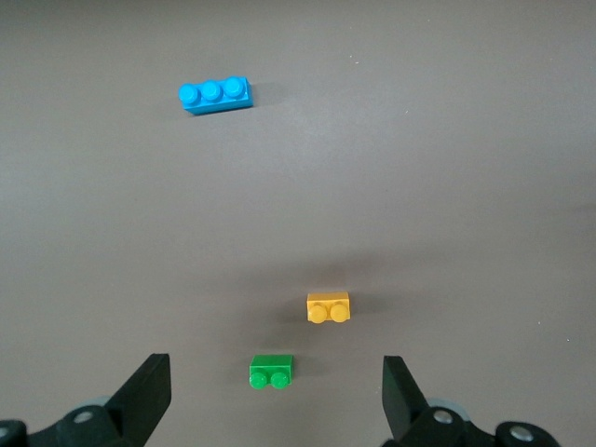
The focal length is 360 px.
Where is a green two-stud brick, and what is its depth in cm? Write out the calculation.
Position in the image: (272, 372)
Opposite edges: (248, 372), (292, 371)
Size in pixels = sqrt((292 - 248)**2 + (372 - 371)**2) = 44 px
Actual size ~ 6.7 cm
Distance from the camera = focal length * actual size / size in pixels = 360 * 6.7 / 44 = 54.8 cm
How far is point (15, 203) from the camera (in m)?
0.569
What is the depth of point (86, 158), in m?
0.554
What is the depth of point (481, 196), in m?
0.537
